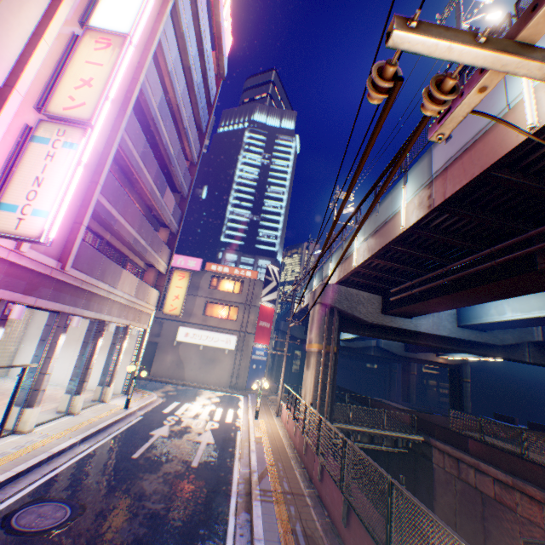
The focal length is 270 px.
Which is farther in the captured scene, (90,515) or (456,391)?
(456,391)

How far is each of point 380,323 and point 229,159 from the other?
6087 cm

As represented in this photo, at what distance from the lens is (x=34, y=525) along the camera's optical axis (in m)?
5.69

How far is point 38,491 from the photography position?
22.4 ft

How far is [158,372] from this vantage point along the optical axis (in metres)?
27.5

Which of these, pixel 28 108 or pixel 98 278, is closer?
pixel 28 108

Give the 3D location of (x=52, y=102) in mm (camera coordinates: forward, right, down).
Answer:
(7590, -6131, -4732)

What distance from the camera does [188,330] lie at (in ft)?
94.0

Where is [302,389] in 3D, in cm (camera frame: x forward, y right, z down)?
(1977, 219, 849)

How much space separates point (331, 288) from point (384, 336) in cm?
545

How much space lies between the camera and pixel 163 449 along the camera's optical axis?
34.8 feet

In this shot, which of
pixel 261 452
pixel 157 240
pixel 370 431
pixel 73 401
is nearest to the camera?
pixel 261 452

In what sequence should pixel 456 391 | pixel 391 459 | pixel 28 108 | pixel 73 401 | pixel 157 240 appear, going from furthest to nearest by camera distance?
pixel 456 391, pixel 391 459, pixel 157 240, pixel 73 401, pixel 28 108

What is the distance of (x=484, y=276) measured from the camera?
10664 mm

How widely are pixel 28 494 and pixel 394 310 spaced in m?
17.8

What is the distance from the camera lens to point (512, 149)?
6.32 meters

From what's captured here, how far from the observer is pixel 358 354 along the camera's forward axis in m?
59.9

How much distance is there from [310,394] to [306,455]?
23.4 feet

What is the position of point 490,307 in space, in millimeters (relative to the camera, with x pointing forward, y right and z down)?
(16484, 13213, 2138)

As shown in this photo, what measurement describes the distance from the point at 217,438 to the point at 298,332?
31724mm

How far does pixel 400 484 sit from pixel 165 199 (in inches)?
701

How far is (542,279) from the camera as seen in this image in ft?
30.8
